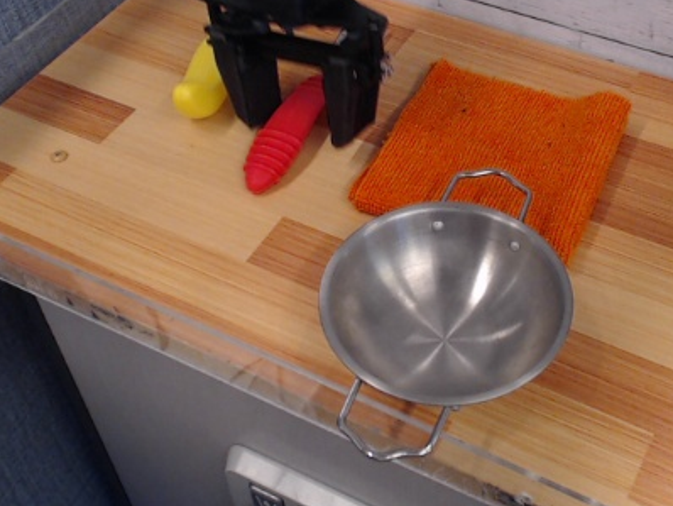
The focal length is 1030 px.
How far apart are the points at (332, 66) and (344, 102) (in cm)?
1.8
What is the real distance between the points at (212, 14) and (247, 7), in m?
0.034
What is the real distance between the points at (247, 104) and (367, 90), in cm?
6.3
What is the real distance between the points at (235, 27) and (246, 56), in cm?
1.5
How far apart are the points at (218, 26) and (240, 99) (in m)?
0.037
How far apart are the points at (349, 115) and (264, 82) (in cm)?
6.5
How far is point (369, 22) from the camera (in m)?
0.447
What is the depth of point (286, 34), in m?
0.483
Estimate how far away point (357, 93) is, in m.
0.464
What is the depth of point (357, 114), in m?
0.486
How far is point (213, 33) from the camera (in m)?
0.486
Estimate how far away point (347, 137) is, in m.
0.479
